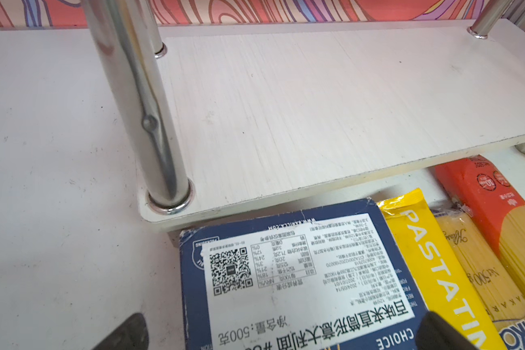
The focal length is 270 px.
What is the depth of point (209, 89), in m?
0.25
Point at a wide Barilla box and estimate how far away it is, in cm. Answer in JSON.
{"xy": [306, 309], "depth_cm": 15.1}
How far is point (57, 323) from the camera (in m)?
0.19
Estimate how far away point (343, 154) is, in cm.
23.3
